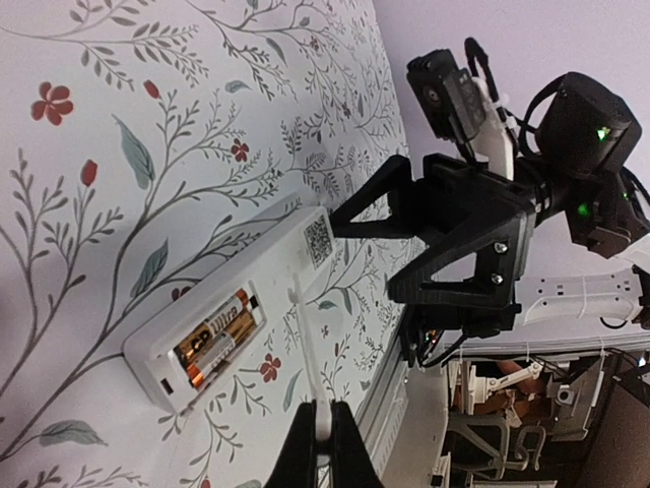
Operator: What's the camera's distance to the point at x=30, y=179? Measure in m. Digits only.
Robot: 0.083
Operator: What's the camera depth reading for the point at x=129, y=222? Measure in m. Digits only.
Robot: 0.119
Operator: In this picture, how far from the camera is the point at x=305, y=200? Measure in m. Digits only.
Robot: 0.240
